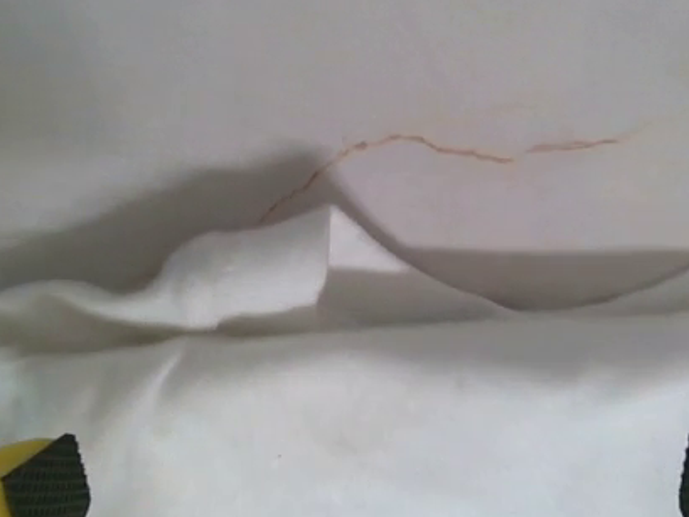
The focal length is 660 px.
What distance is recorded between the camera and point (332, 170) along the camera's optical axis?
0.140 meters

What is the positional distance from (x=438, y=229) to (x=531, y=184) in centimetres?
2.6

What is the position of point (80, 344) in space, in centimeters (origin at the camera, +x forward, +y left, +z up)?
(14.0, 5.5, -1.8)

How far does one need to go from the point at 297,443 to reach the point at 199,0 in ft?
0.345

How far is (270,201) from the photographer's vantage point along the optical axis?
139 mm

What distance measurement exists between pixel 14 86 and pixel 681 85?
148 millimetres

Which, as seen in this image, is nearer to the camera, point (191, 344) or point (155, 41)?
point (155, 41)

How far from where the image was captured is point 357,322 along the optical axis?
163mm

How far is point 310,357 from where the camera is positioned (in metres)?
0.161

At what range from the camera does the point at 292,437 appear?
165 millimetres

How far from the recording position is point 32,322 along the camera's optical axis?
13.5 cm

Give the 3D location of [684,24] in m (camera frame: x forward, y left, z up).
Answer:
(0.150, -0.081, 0.055)

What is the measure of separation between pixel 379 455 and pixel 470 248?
2.33 inches

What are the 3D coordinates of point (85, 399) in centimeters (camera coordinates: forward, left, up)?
(14.3, 5.5, -3.0)

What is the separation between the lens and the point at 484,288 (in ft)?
0.562

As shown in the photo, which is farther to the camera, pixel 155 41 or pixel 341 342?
pixel 341 342

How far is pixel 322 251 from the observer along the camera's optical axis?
0.487ft

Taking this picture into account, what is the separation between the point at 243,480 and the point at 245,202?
0.238ft

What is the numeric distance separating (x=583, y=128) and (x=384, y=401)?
0.083 m

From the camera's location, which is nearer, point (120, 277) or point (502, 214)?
point (120, 277)

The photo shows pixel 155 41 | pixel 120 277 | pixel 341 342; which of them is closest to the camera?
pixel 155 41

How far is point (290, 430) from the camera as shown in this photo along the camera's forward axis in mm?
163

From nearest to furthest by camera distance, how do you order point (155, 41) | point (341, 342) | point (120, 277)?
point (155, 41), point (120, 277), point (341, 342)
